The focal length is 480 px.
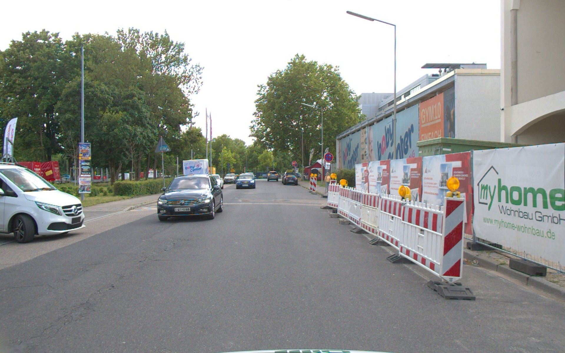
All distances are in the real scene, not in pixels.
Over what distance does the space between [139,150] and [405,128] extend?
30705mm

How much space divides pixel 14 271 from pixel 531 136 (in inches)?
870

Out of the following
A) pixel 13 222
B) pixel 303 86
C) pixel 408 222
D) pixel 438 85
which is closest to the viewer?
pixel 408 222

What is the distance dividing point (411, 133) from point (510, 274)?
102 feet

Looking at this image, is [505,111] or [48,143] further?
[48,143]

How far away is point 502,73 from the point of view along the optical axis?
2284cm

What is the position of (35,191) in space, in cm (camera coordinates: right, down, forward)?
(-646, 43, 1218)

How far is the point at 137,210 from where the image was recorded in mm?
21849

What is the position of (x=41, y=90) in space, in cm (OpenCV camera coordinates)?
(-3551, -1143, 6856)

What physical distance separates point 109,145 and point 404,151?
29.8m

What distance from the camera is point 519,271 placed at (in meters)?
7.91

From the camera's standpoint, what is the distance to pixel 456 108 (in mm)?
29151

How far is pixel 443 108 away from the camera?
31312mm

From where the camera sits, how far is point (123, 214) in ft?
66.1

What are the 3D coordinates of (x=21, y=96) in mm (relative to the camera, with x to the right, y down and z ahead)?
(-38249, -10673, 68492)

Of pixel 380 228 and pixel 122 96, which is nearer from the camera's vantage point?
pixel 380 228

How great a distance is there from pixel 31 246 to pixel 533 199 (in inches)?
424

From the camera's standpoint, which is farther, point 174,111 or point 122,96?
point 174,111

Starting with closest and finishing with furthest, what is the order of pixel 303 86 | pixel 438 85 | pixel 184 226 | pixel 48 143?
pixel 184 226
pixel 438 85
pixel 48 143
pixel 303 86

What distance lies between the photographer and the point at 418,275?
24.9 feet

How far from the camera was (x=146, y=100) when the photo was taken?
5436 centimetres

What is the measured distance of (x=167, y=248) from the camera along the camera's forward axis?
32.9 feet

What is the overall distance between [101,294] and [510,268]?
21.5ft
